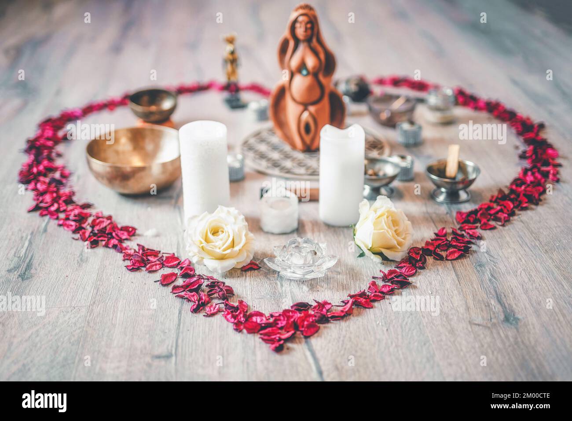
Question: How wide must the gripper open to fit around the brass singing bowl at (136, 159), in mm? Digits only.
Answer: 129

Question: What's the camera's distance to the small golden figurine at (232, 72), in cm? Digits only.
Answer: 152.9

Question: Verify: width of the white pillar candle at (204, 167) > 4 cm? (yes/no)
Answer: yes

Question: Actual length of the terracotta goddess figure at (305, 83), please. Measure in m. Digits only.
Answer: 0.209

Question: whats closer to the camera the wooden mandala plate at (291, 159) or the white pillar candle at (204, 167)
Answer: white pillar candle

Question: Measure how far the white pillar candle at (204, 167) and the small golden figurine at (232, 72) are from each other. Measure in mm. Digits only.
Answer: 432

